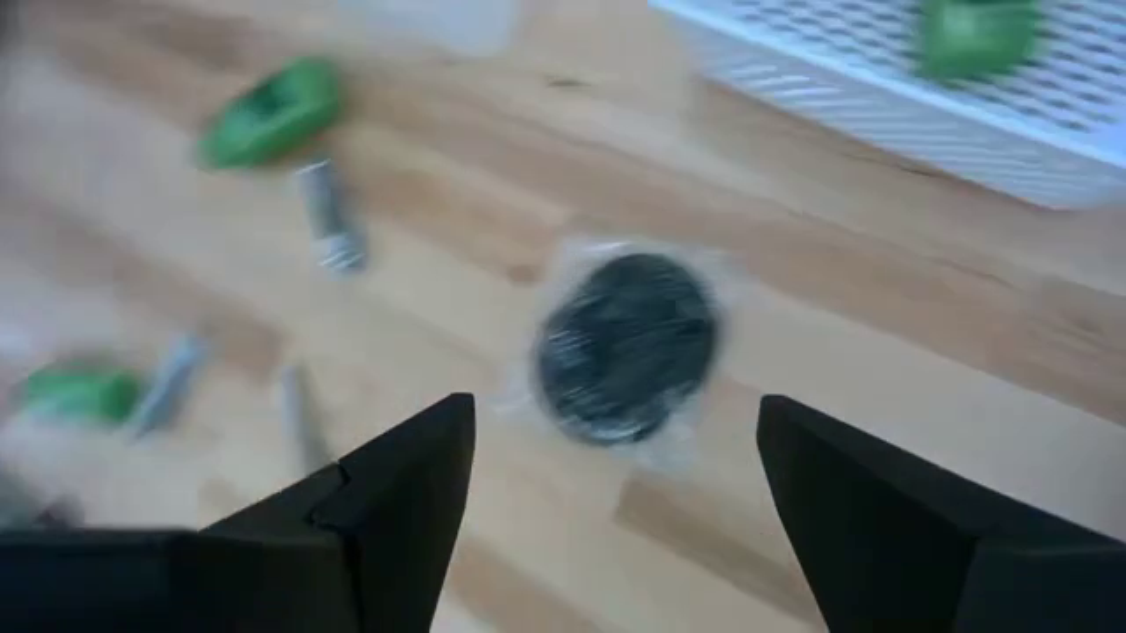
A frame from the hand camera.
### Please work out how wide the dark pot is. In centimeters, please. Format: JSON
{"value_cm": 9.9}

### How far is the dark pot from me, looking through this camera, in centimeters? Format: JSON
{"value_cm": 27.5}

